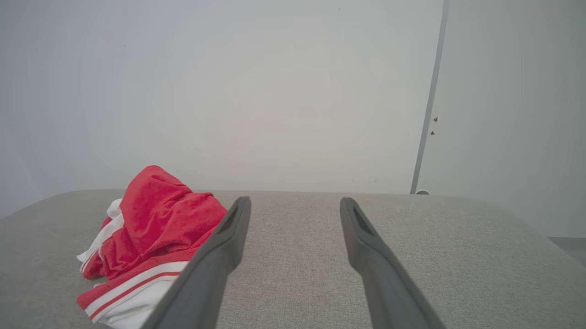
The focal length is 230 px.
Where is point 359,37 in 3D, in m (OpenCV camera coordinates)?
(0.154, -0.290, 0.516)

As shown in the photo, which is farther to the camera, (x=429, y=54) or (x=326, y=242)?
(x=429, y=54)

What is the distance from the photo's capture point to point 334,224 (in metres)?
0.364

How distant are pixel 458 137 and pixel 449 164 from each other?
78mm

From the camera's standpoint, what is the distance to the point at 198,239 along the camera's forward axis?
0.864ft

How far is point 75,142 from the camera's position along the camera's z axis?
2.243ft

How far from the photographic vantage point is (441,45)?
0.518m

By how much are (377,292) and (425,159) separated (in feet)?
2.132

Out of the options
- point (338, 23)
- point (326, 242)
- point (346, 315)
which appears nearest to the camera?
point (346, 315)

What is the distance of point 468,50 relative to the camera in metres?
0.519

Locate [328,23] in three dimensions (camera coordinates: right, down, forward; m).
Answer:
(0.082, -0.319, 0.512)

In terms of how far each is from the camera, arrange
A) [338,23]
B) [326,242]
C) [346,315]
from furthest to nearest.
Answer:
[338,23] → [326,242] → [346,315]

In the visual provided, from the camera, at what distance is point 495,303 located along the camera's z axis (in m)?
0.232

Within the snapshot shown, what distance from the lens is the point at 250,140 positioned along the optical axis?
0.629m

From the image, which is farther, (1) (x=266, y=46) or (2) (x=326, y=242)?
(1) (x=266, y=46)

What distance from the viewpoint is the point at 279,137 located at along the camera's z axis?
0.618 m

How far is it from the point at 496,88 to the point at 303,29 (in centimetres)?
49.2

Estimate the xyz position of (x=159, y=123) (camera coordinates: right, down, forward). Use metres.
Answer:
(-0.372, -0.114, 0.631)

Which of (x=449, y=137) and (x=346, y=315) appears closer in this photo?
(x=346, y=315)

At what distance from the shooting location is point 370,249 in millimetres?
77

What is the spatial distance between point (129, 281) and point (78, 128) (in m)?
0.685

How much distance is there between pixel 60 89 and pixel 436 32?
1.003 m

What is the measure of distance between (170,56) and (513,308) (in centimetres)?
76.4
